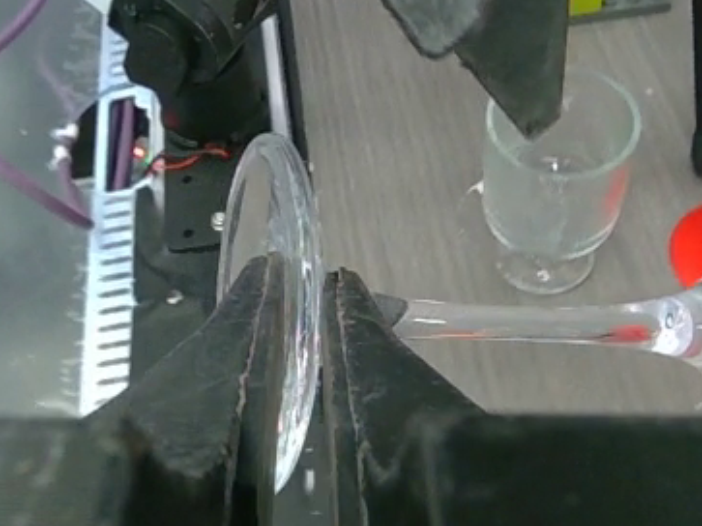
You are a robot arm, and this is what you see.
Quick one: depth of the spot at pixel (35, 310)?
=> 18.9 inches.
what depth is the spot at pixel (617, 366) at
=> 17.0 inches.
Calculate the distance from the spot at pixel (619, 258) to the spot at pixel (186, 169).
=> 10.2 inches.
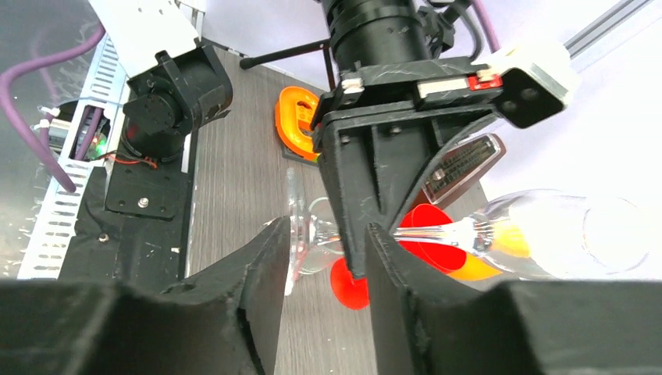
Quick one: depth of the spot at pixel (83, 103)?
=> 15.5 inches.
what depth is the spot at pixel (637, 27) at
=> 26.7 inches.
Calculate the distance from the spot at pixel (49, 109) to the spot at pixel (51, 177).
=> 3.4 inches.
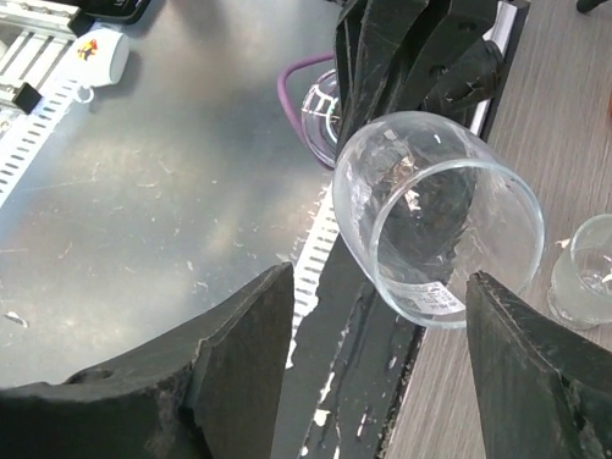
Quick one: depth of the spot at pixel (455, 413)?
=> 17.3 inches.
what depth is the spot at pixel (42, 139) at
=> 25.5 inches.
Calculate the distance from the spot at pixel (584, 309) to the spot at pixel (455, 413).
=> 5.5 inches.
